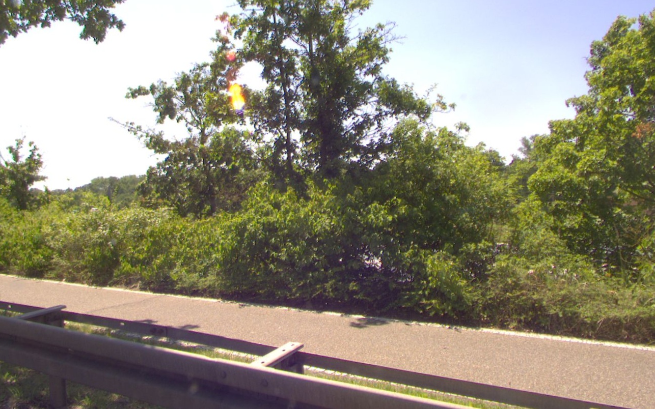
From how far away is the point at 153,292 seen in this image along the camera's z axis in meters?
7.62

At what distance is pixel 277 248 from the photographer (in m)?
7.77

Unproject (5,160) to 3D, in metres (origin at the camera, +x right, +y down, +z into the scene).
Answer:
(-12.68, -1.69, 18.38)

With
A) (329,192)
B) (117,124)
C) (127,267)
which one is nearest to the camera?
(329,192)

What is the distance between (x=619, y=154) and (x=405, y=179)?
2.86 meters

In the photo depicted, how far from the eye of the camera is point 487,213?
702 centimetres

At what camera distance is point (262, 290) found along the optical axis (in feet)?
22.7

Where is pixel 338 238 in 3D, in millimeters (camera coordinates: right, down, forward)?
(131, 430, 6659)

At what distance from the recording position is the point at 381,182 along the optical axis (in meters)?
6.89

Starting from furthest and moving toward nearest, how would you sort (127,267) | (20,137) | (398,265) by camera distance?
(20,137)
(127,267)
(398,265)

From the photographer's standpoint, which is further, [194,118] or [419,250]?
[194,118]

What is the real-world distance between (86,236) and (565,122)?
890cm

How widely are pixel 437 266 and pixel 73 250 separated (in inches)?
291

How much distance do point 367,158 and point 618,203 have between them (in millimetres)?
3942

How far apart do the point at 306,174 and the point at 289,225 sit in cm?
325

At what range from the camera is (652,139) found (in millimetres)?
6676

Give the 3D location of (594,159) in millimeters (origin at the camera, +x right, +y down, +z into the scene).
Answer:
(3951, -647, 8043)

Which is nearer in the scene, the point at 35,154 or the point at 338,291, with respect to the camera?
the point at 338,291

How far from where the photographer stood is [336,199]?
7.01 metres

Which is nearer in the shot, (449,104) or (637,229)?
(637,229)

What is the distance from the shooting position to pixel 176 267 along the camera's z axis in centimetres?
804

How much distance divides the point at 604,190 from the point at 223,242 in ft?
18.0

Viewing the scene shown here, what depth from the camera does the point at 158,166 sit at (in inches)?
607
